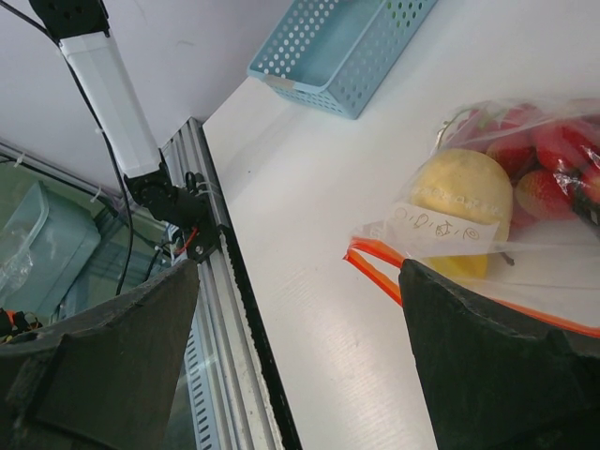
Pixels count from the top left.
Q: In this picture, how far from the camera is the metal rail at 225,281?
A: 55.1 cm
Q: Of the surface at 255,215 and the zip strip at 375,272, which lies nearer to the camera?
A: the zip strip at 375,272
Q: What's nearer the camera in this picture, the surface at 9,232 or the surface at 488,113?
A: the surface at 488,113
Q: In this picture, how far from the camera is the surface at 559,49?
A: 38.0 cm
